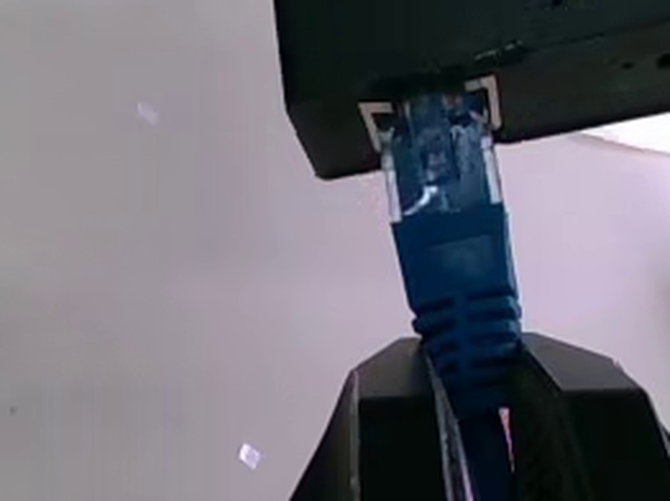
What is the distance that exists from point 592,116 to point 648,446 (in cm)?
5.0

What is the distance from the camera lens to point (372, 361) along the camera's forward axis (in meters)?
0.096

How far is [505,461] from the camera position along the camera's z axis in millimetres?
92

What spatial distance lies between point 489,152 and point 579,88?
1.4 centimetres

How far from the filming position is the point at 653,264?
482mm

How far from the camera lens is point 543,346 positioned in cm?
9.6

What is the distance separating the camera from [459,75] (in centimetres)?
10.3

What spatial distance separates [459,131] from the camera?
103mm

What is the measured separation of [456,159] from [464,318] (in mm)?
16

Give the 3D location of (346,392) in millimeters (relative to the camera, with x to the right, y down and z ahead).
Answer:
(1, 13, 89)

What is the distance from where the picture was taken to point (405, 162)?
0.103 metres

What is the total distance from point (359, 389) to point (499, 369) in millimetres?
16

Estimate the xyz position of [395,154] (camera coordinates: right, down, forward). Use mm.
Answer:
(6, -10, 105)

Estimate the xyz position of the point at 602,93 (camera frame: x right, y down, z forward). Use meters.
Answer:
(0.028, -0.017, 0.109)

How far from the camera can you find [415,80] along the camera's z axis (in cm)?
10.5

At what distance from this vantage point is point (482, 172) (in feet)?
0.331
